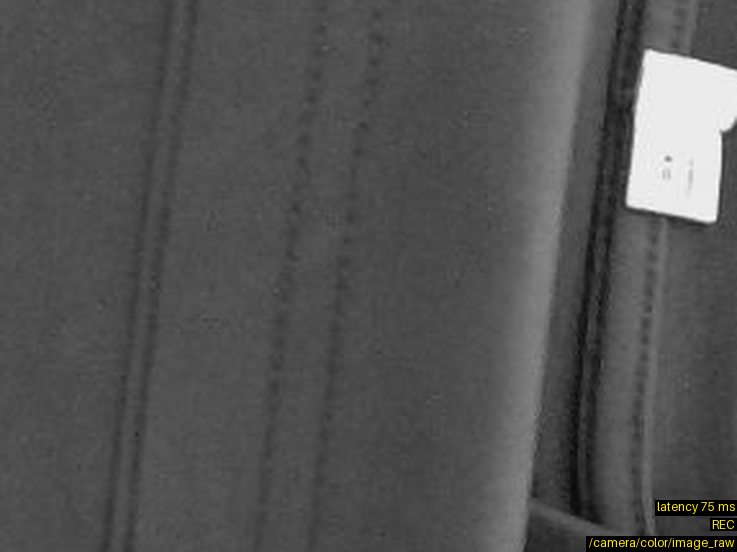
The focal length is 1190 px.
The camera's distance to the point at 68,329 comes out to 13.5 cm.
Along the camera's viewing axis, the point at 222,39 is 13.8 cm out.
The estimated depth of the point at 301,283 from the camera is 13.7 cm.
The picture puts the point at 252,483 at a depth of 13.6 cm.
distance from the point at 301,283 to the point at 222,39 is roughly 2.9 cm
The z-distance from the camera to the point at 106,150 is 13.6 cm.
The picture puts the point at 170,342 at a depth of 13.6 cm.
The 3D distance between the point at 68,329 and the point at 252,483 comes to 2.7 cm.
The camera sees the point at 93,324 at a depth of 13.5 cm.
